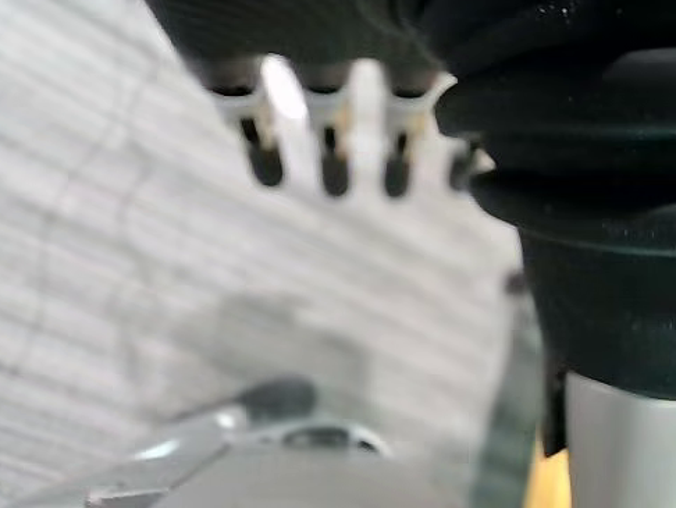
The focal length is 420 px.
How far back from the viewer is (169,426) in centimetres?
46.7

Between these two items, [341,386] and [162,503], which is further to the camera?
[341,386]

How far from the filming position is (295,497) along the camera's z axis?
13.7 centimetres

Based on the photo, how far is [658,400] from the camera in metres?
0.062

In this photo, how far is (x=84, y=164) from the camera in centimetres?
51.0

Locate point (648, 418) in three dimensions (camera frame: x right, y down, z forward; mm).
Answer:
(49, 26, 64)

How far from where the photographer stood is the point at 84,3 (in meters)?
0.554

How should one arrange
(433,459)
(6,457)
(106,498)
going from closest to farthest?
(106,498), (6,457), (433,459)

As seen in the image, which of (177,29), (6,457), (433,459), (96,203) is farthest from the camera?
(433,459)

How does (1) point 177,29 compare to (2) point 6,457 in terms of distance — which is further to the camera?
(2) point 6,457

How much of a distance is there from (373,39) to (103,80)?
1.835ft

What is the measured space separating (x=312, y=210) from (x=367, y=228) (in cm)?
8.8

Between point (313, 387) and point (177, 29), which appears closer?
point (177, 29)

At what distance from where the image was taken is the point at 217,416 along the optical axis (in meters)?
0.486

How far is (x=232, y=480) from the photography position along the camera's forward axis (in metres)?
0.150

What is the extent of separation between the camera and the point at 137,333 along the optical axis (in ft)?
1.587

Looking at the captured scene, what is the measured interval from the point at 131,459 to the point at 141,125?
39.4cm

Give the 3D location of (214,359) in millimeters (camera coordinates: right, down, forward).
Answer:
(-147, 127, 503)

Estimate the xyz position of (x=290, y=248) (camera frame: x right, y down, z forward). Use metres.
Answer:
(-0.064, -0.008, 0.573)

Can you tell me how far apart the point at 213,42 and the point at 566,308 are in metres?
0.094

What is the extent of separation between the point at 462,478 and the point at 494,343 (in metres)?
0.206

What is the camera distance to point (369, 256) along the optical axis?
0.613 meters

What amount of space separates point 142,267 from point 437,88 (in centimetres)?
46.2
